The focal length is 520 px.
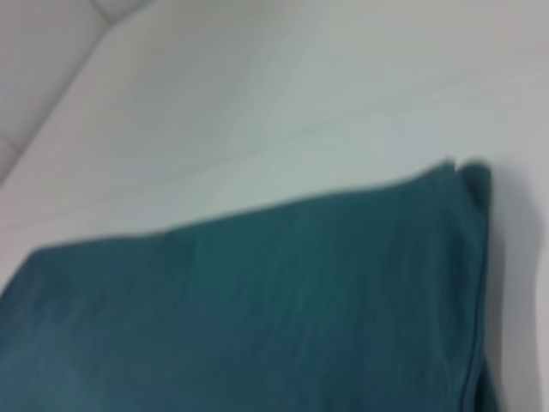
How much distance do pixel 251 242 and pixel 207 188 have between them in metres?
0.143

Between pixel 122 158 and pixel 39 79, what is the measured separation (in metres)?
0.488

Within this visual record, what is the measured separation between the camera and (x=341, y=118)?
18.72 inches

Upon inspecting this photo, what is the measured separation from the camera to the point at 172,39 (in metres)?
0.941

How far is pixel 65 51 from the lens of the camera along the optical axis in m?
1.135

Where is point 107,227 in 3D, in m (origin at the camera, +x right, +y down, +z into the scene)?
(-0.203, 0.022, 0.619)

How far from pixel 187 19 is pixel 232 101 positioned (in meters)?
0.420

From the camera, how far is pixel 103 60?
1.155m

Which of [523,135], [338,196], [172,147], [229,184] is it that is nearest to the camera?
[523,135]

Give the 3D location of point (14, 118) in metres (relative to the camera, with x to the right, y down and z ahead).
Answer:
(-0.521, -0.177, 1.031)

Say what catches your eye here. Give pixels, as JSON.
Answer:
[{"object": "shirt", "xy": [257, 318]}]

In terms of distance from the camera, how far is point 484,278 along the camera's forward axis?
0.281m

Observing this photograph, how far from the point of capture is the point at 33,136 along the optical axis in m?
1.063

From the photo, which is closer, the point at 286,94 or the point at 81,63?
the point at 286,94

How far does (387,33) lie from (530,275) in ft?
1.053

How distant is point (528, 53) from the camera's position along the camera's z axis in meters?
0.385

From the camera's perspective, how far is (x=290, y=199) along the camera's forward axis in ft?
1.429

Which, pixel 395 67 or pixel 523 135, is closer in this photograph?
pixel 523 135
